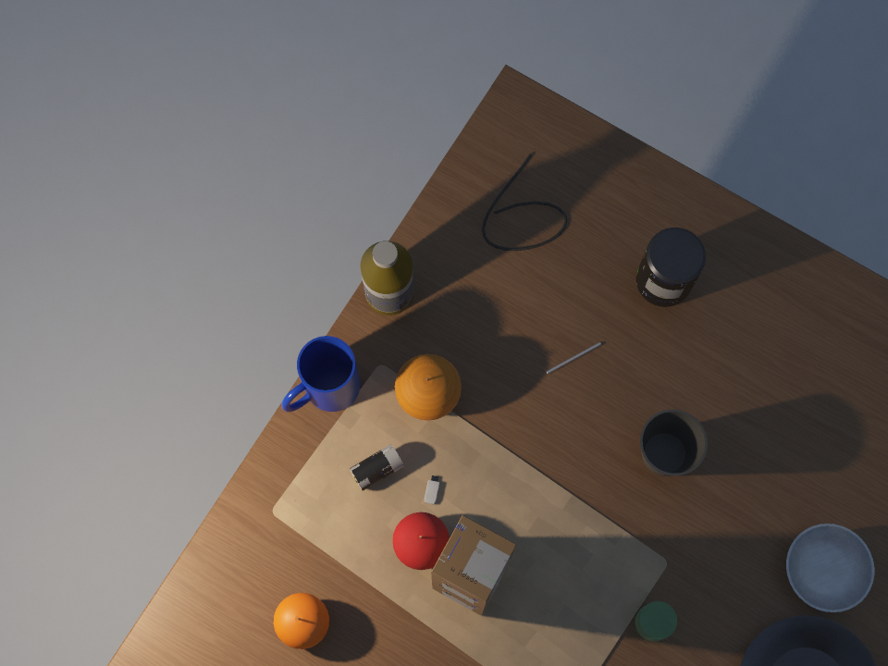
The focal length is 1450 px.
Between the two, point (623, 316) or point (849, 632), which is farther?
point (623, 316)

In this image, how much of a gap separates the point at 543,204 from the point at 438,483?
15.74 inches

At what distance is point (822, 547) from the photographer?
1.813 meters

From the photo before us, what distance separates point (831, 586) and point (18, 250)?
1.515 m

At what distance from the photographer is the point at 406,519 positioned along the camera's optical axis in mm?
1774

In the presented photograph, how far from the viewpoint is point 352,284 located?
2539 millimetres

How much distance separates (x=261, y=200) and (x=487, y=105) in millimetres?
722

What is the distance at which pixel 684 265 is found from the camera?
179.9cm

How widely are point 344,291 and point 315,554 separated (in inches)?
31.54

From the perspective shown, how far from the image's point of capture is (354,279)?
2.542m

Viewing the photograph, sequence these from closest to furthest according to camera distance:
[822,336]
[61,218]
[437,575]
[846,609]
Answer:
[437,575] → [846,609] → [822,336] → [61,218]

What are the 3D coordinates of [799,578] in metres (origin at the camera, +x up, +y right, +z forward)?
(-0.305, 0.441, 1.801)

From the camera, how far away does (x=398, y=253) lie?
177.4cm

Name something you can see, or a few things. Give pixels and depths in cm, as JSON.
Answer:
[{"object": "plug", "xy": [432, 490], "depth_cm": 182.7}, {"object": "cylinder", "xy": [656, 621], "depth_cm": 175.1}]

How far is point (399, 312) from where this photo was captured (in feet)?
6.205

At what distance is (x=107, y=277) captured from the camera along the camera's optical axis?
8.343ft

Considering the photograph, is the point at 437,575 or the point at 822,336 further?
the point at 822,336

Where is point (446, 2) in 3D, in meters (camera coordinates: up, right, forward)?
(0.611, 0.004, 2.683)
